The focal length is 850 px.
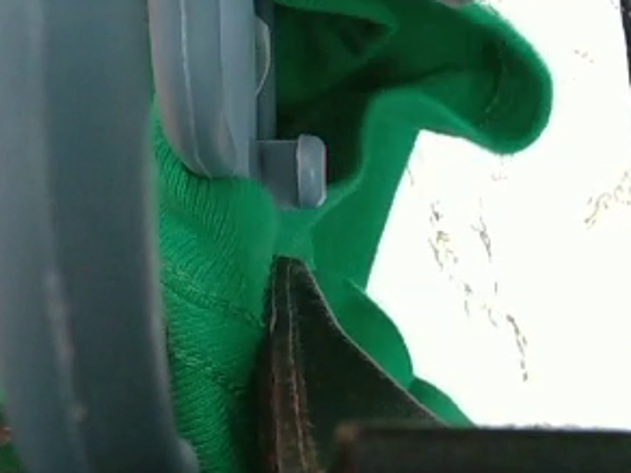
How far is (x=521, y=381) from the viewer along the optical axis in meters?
0.383

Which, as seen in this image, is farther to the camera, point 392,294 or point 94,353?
point 392,294

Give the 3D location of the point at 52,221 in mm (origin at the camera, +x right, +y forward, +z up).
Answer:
(-13, 40, 1)

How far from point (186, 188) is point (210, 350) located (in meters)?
0.020

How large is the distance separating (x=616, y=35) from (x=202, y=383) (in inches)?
14.41

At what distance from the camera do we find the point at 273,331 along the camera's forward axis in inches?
4.20

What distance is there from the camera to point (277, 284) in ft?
0.382

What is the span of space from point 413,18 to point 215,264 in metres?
0.078

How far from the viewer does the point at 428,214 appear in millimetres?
382

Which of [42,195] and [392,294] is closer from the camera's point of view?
[42,195]

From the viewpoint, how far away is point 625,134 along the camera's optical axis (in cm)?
39.9

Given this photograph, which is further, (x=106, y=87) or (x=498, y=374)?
(x=498, y=374)

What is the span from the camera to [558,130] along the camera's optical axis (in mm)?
395

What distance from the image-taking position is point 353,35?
0.503 ft

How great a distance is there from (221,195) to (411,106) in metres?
0.092

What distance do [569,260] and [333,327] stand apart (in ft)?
1.002

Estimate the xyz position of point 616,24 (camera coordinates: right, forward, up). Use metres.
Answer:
(0.143, 0.403, 0.101)

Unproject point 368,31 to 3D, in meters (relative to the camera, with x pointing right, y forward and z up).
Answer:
(0.010, 0.154, 0.038)

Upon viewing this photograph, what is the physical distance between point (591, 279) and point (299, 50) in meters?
0.276

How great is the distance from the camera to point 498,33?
173 millimetres

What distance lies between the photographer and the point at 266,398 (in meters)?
0.088
